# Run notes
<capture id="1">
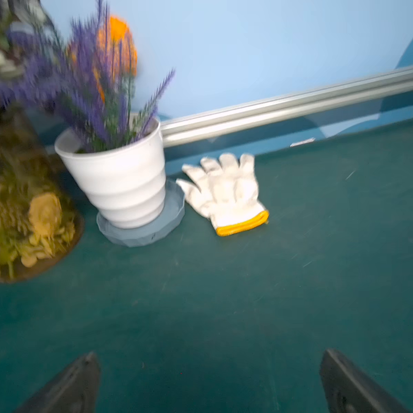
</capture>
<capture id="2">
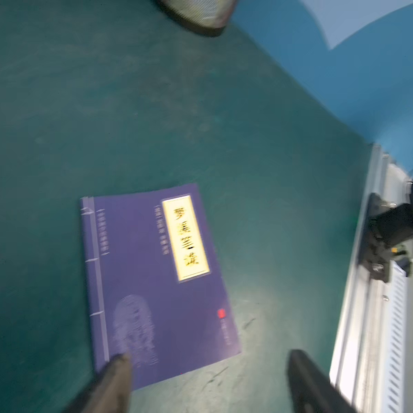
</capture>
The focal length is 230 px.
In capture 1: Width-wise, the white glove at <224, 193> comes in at 10.0 cm.
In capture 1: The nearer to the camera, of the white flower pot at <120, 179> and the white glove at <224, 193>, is the white flower pot.
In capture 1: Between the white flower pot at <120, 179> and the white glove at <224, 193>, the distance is 13.8 cm.
